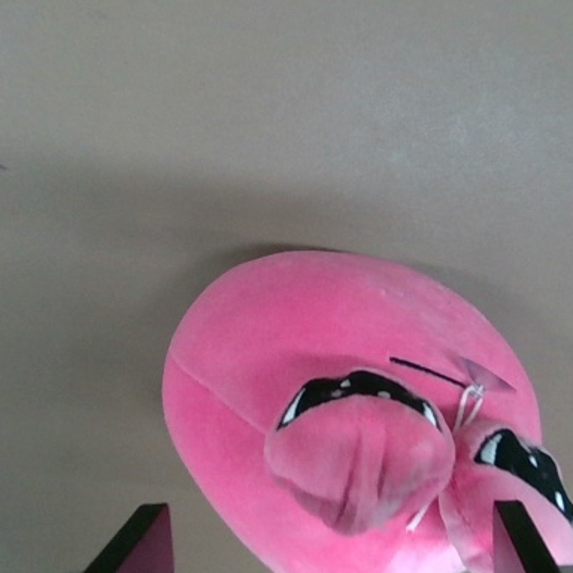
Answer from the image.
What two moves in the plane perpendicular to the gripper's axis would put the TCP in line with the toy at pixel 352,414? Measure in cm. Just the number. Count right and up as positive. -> [0.6, 2.7]
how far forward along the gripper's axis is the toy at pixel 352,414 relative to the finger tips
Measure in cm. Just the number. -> 1.0
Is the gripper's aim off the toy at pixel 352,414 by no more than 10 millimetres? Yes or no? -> no
